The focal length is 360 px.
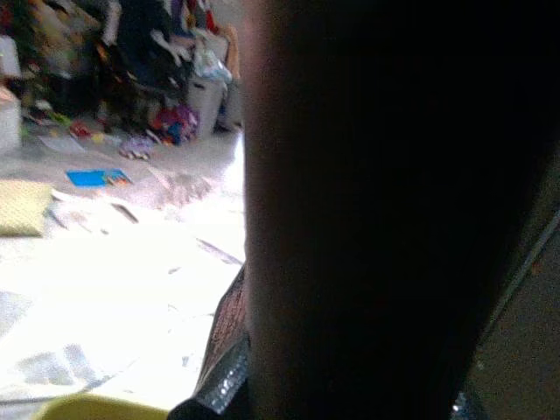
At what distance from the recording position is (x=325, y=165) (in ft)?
0.20

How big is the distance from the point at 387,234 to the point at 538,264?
54.9cm

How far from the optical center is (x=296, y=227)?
6.3cm

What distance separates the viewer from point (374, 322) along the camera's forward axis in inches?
2.61

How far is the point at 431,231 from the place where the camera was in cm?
6.1

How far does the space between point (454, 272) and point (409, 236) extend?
1.1 centimetres

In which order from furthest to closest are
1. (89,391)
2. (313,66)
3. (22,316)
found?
(22,316)
(89,391)
(313,66)

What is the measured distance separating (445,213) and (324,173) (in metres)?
0.02

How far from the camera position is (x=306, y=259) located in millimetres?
64

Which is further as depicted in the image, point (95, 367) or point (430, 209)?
point (95, 367)

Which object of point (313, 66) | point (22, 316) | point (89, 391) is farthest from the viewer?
point (22, 316)

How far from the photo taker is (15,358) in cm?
91.1

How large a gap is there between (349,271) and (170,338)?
3.781 feet

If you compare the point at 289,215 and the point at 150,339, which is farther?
the point at 150,339

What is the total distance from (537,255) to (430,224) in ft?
1.77

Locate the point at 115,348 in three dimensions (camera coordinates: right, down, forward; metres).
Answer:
(-0.463, 0.408, 1.007)

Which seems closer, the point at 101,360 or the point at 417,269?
the point at 417,269

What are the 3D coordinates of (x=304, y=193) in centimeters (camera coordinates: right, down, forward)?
(0.5, -0.2, 6.2)

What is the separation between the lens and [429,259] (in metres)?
0.06

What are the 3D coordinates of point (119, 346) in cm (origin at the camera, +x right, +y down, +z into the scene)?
(-45.6, 40.5, 101.9)

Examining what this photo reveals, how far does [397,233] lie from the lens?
0.06 m

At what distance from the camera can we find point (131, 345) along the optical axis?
103.2 cm
